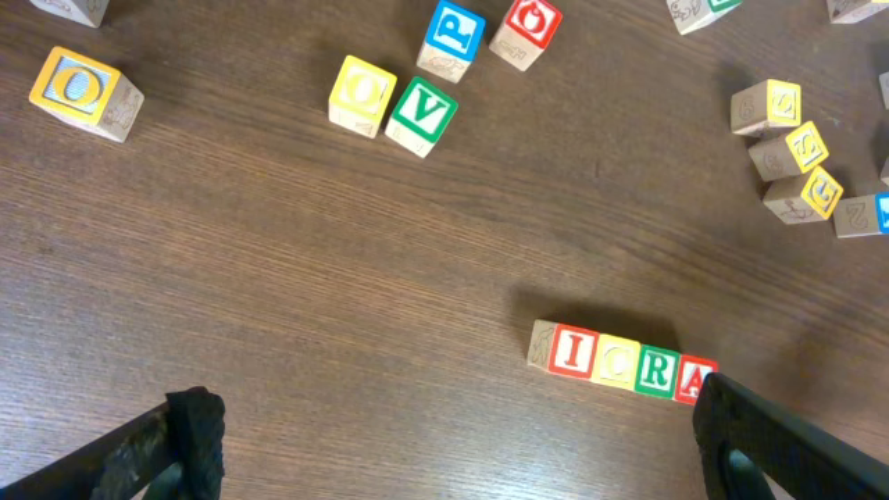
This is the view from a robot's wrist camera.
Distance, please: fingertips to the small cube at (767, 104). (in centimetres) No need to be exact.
35 cm
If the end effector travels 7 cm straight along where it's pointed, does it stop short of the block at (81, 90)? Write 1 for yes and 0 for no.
1
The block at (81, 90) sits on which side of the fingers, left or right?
left
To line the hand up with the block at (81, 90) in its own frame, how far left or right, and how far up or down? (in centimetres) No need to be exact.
left 18 cm / up 5 cm
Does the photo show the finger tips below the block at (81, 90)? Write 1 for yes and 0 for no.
1
